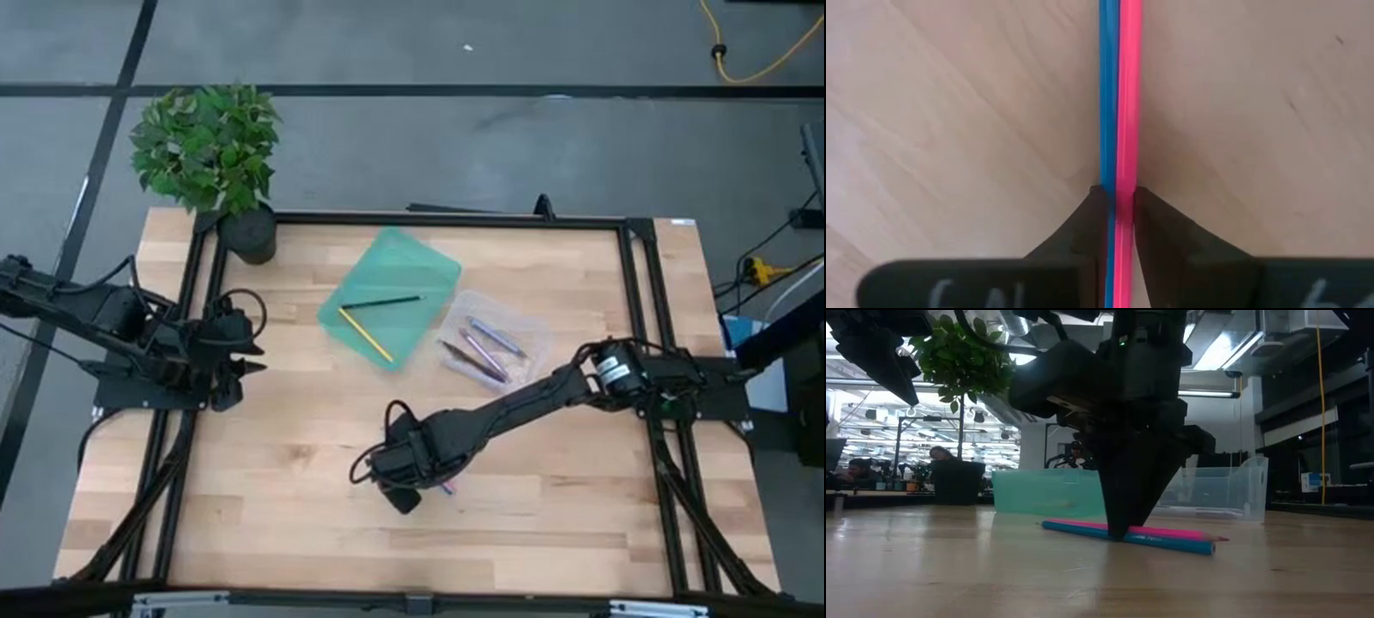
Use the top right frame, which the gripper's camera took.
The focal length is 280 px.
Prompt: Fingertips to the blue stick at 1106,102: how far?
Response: About 0.04 m.

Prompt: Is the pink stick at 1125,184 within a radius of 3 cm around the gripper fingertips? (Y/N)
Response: Y.

